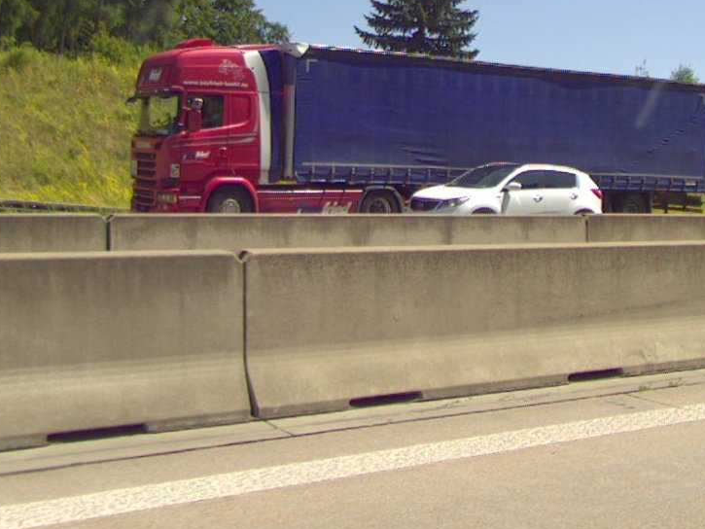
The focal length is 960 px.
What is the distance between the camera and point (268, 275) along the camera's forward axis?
20.8 ft

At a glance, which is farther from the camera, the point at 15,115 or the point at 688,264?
the point at 15,115

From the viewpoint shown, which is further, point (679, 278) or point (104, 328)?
point (679, 278)

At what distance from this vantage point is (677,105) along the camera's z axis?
2677 cm

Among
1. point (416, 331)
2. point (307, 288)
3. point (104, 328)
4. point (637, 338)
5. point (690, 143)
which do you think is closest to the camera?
point (104, 328)

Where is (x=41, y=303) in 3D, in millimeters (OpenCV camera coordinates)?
(-1782, 215, 5457)

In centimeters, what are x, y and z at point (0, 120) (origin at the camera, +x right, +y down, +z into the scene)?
(-1122, -439, 2981)

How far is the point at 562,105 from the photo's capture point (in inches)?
957

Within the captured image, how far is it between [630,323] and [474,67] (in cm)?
1543

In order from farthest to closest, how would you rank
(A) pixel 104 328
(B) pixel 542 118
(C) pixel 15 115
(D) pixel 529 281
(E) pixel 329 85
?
(C) pixel 15 115
(B) pixel 542 118
(E) pixel 329 85
(D) pixel 529 281
(A) pixel 104 328

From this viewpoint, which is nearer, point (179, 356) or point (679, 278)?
point (179, 356)

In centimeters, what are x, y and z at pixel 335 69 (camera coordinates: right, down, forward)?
(-38, -413, 2077)

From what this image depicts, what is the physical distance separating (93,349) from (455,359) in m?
2.68

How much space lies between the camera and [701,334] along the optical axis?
855cm

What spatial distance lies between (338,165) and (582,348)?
13833 millimetres

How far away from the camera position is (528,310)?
754 cm

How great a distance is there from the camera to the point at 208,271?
605cm

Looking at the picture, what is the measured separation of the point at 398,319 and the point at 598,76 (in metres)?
19.8

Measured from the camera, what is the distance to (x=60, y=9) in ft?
201

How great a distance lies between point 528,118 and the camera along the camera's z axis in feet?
78.1

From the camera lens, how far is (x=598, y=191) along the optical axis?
65.7 feet

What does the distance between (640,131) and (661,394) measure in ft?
66.6

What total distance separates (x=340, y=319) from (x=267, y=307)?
0.57 metres
